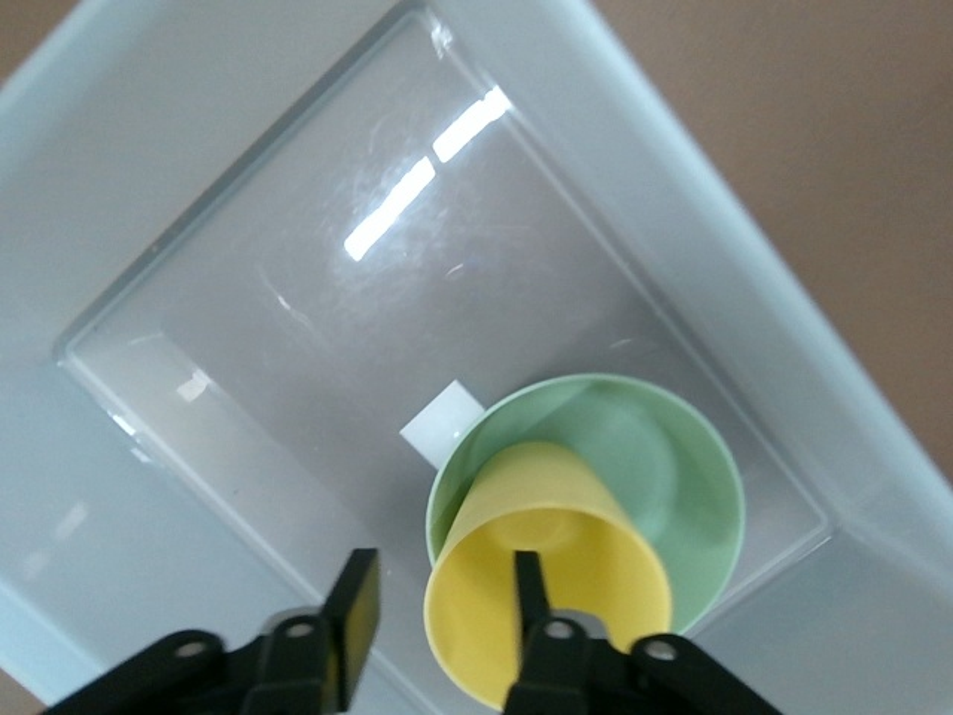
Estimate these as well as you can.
Estimate how much forward motion is left before the fingertips draw level with the smooth pale mint-green bowl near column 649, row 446. Report lengths in cm. Number only. 8.9
Follow the gripper's pointing line: does it get within 1.4 centimeters of the cup near column 538, row 498? no
What depth does the camera see the cup near column 538, row 498 at? Report lengths in cm. Number only. 18.0
am I lined up on the smooth pale mint-green bowl to within 4 centimeters no
